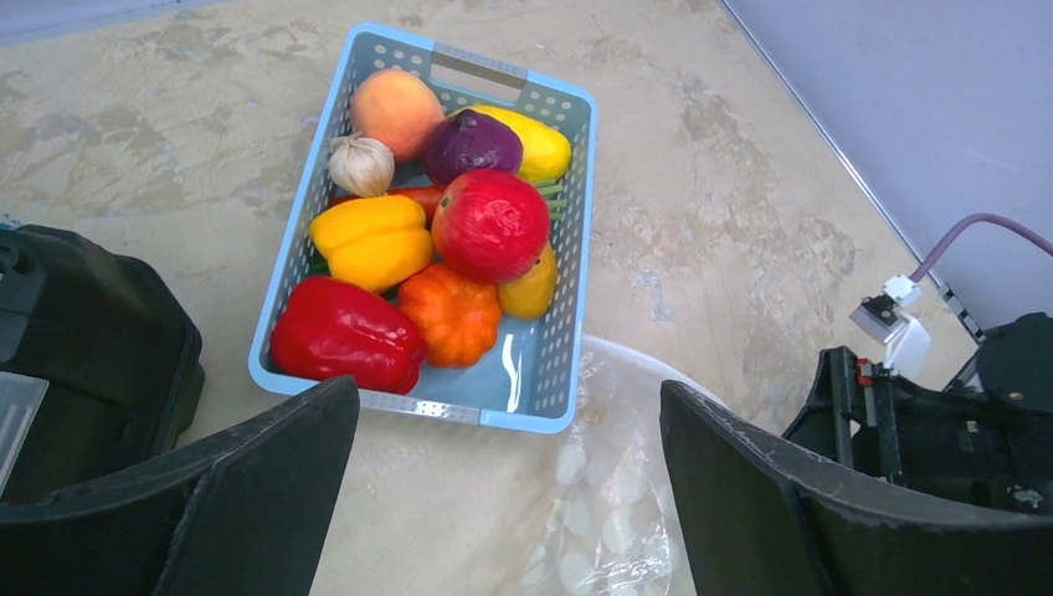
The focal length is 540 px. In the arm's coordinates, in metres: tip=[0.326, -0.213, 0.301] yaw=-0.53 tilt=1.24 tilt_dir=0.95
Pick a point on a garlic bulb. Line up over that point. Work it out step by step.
Garlic bulb: at (360, 158)
Spot straight below the gripper: (417, 469)
Error right in the picture ~ -0.066 m
Error up in the picture ~ 0.208 m
Picture right, in the arm's axes = (cos(yaw), sin(yaw)) = (cos(-0.53), sin(-0.53)) = (0.863, -0.506)
Picture up, in the arm's axes = (-sin(yaw), cos(yaw)) = (0.506, 0.863)
Move = error right * picture right + error up * picture up = -0.066 * (0.863, -0.506) + 0.208 * (0.506, 0.863) = (0.048, 0.213) m
Goal = tip + move = (0.326, -0.213) + (0.048, 0.213) = (0.374, 0.000) m
Length of the move = sqrt(0.048**2 + 0.213**2) = 0.218 m
Lined up already (within 0.02 m)? 0.218 >= 0.02, so no
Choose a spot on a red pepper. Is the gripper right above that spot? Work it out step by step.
Red pepper: at (345, 334)
Spot straight below the gripper: (417, 469)
Error right in the picture ~ -0.058 m
Error up in the picture ~ 0.071 m
Picture right, in the arm's axes = (cos(yaw), sin(yaw)) = (cos(-0.53), sin(-0.53)) = (0.863, -0.506)
Picture up, in the arm's axes = (-sin(yaw), cos(yaw)) = (0.506, 0.863)
Move = error right * picture right + error up * picture up = -0.058 * (0.863, -0.506) + 0.071 * (0.506, 0.863) = (-0.014, 0.091) m
Goal = tip + move = (0.326, -0.213) + (-0.014, 0.091) = (0.312, -0.122) m
Length of the move = sqrt((-0.014)**2 + 0.091**2) = 0.092 m
Lined up (within 0.02 m)? 0.092 >= 0.02, so no
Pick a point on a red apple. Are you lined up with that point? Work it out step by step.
Red apple: at (492, 222)
Spot straight below the gripper: (417, 469)
Error right in the picture ~ 0.024 m
Error up in the picture ~ 0.143 m
Picture right, in the arm's axes = (cos(yaw), sin(yaw)) = (cos(-0.53), sin(-0.53)) = (0.863, -0.506)
Picture up, in the arm's axes = (-sin(yaw), cos(yaw)) = (0.506, 0.863)
Move = error right * picture right + error up * picture up = 0.024 * (0.863, -0.506) + 0.143 * (0.506, 0.863) = (0.093, 0.111) m
Goal = tip + move = (0.326, -0.213) + (0.093, 0.111) = (0.419, -0.102) m
Length of the move = sqrt(0.093**2 + 0.111**2) = 0.145 m
Lined up (within 0.02 m)? 0.145 >= 0.02, so no
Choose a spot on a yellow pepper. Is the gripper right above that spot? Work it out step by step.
Yellow pepper: at (370, 236)
Spot straight below the gripper: (417, 469)
Error right in the picture ~ -0.052 m
Error up in the picture ~ 0.148 m
Picture right, in the arm's axes = (cos(yaw), sin(yaw)) = (cos(-0.53), sin(-0.53)) = (0.863, -0.506)
Picture up, in the arm's axes = (-sin(yaw), cos(yaw)) = (0.506, 0.863)
Move = error right * picture right + error up * picture up = -0.052 * (0.863, -0.506) + 0.148 * (0.506, 0.863) = (0.030, 0.154) m
Goal = tip + move = (0.326, -0.213) + (0.030, 0.154) = (0.356, -0.059) m
Length of the move = sqrt(0.030**2 + 0.154**2) = 0.157 m
Lined up (within 0.02 m)? 0.157 >= 0.02, so no
